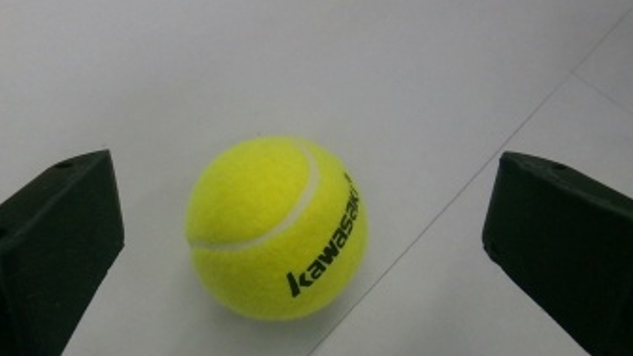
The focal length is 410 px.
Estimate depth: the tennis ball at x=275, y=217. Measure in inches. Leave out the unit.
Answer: 4.8
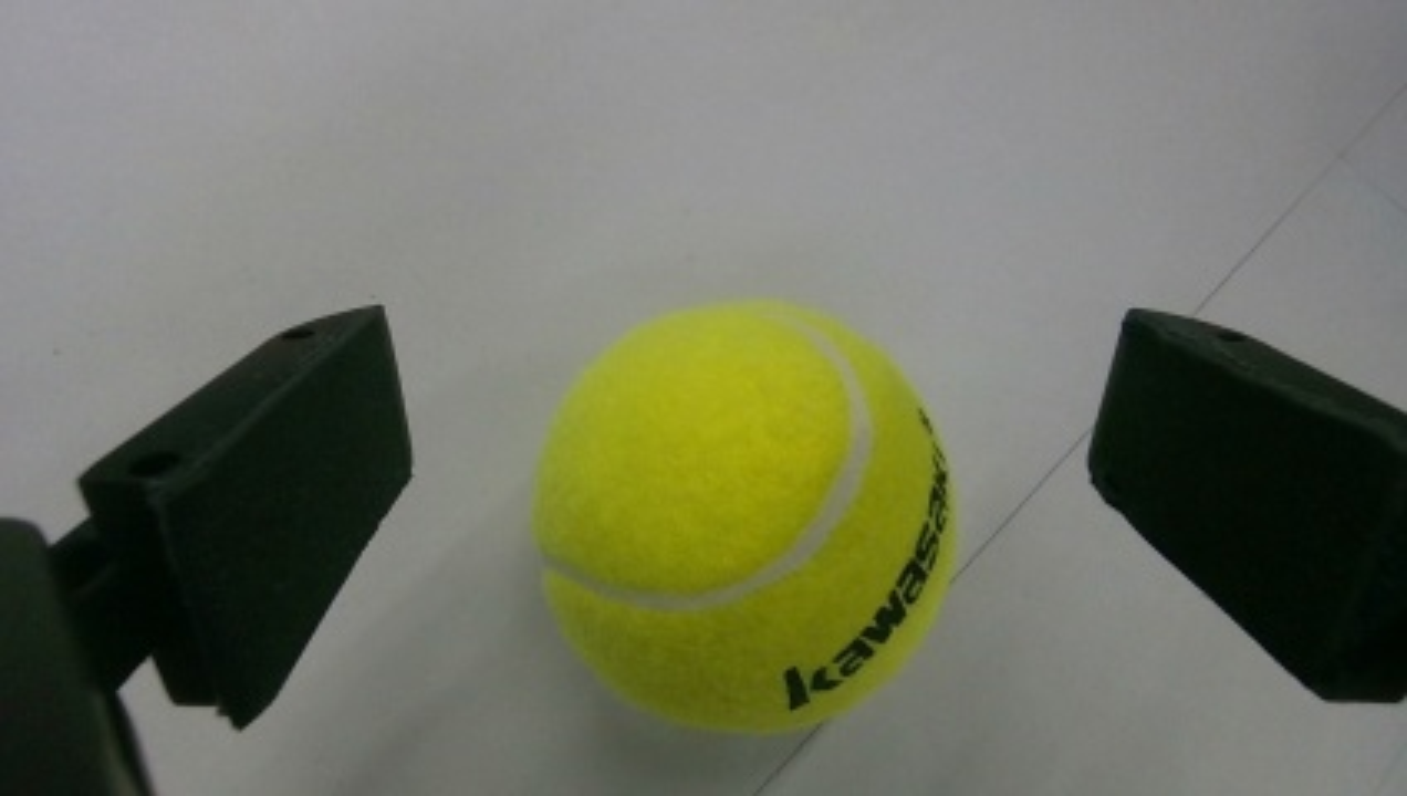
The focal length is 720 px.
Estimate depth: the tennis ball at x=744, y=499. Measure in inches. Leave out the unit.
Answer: 3.4
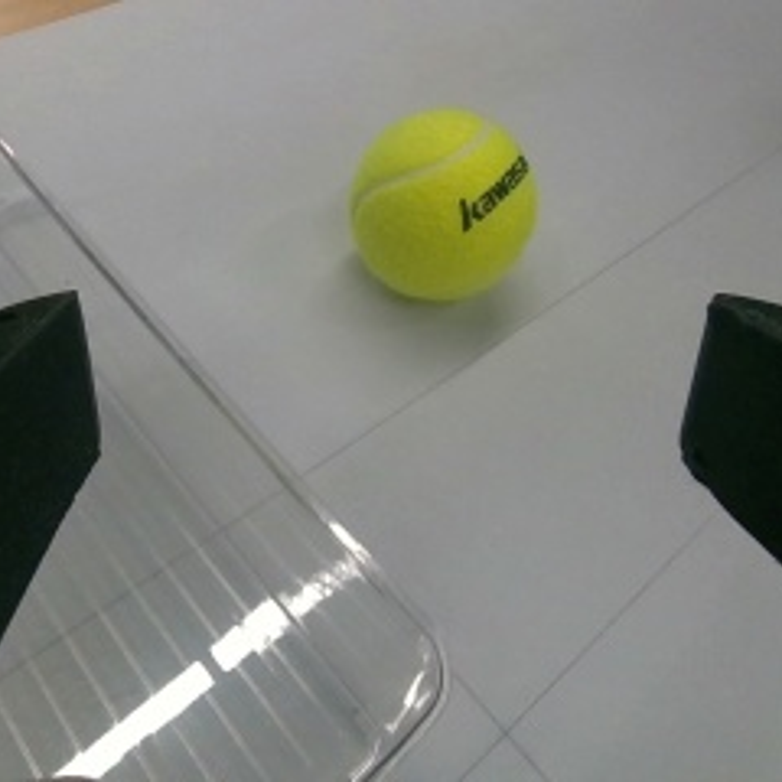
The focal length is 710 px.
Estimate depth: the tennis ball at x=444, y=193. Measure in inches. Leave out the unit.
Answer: 8.8
